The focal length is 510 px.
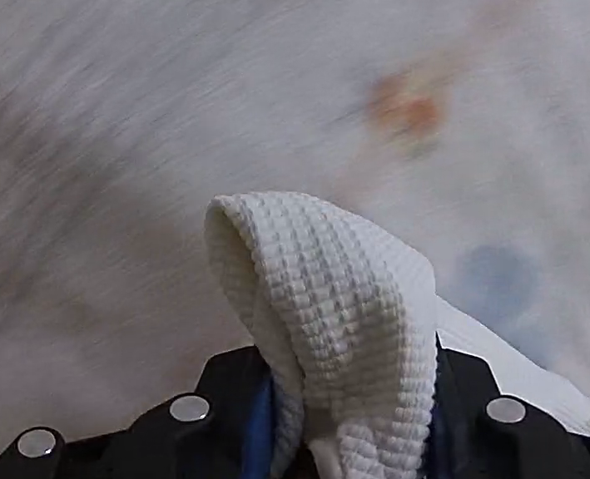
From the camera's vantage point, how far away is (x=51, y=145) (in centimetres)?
17.2

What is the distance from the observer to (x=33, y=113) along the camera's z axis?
168 millimetres

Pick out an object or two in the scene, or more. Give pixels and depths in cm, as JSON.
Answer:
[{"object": "large white waffle-knit garment", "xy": [339, 313], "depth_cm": 9.1}]

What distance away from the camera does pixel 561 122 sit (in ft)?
0.730

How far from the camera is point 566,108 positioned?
0.222 m

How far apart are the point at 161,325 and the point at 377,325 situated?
0.123 m

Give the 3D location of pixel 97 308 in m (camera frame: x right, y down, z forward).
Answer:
(-0.075, 0.027, 0.186)

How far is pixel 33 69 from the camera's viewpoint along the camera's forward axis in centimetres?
16.4

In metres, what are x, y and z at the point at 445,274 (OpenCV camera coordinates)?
(0.065, 0.016, 0.219)

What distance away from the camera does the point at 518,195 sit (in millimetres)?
222

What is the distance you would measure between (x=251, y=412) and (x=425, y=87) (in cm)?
16.0

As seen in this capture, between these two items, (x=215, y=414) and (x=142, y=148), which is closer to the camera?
(x=215, y=414)

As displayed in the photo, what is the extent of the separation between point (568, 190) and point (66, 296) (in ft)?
0.764

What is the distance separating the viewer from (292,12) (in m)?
0.184

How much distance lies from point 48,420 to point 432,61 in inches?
8.64

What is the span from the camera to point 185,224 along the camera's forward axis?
0.612 ft

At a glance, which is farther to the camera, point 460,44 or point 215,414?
point 460,44
